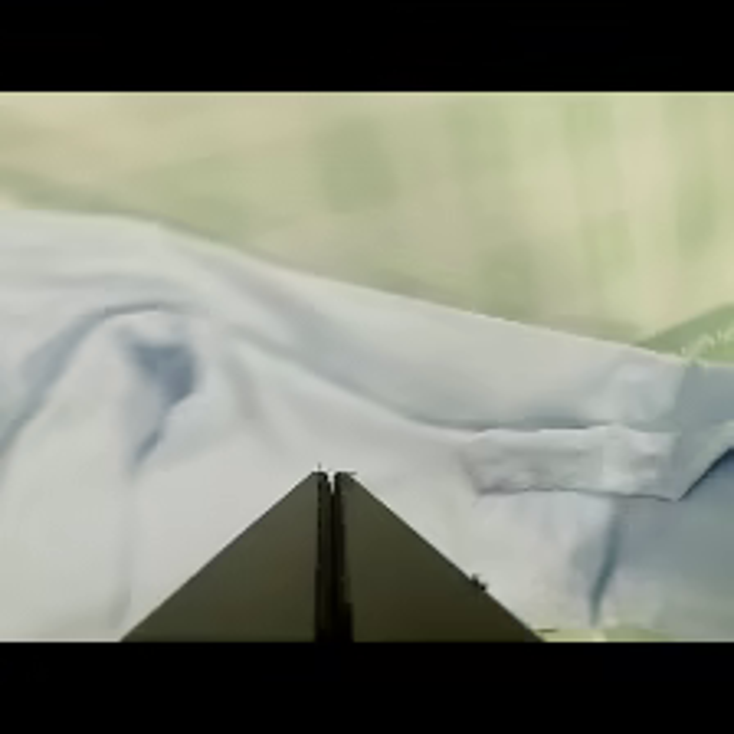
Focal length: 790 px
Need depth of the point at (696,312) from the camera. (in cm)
about 47.9 cm

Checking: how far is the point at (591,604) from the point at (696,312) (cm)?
about 18.8 cm

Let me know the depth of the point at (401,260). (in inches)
about 14.7 in

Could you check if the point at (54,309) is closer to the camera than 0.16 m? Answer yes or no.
no

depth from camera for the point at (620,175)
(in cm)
about 42.9 cm

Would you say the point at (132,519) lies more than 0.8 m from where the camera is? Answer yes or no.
no

